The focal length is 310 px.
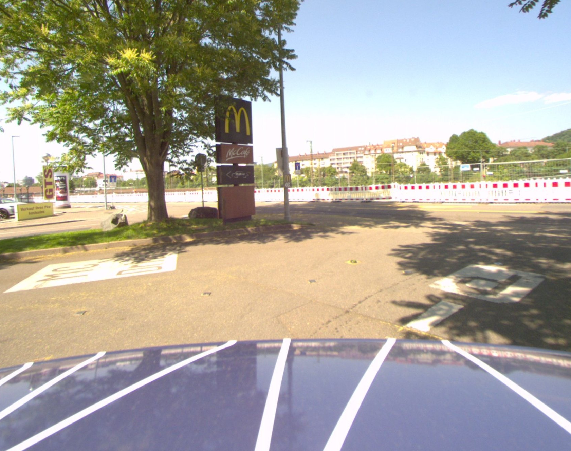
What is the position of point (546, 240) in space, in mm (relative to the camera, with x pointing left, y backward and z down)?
(-6146, -7366, 336)

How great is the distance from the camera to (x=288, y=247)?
7684 mm

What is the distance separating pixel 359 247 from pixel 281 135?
515 cm

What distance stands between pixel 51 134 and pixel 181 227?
23.6 ft

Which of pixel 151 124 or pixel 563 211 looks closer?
pixel 151 124

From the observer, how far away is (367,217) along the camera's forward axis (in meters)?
14.0

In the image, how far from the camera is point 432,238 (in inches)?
316

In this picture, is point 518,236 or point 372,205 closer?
point 518,236

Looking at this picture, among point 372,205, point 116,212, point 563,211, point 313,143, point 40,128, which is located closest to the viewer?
point 40,128

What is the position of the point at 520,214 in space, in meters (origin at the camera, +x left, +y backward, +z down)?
(-9.07, -11.95, -0.46)

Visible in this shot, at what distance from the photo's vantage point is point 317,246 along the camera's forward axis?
7.65 metres

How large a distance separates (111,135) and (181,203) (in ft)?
63.5

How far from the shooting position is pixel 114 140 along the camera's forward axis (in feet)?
41.8

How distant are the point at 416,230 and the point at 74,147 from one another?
11787 mm

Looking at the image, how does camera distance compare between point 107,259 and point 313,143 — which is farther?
point 313,143

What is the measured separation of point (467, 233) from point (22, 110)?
14.7 m

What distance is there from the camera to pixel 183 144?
9.30m

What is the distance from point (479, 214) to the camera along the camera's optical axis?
12.7 meters

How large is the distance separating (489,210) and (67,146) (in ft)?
59.1

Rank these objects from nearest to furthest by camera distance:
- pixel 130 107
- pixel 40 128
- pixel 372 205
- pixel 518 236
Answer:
pixel 518 236 < pixel 130 107 < pixel 40 128 < pixel 372 205

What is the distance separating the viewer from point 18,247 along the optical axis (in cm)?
865

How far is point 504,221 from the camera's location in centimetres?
1101

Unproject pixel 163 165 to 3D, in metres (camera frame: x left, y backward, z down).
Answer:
(3.94, -9.84, -1.95)
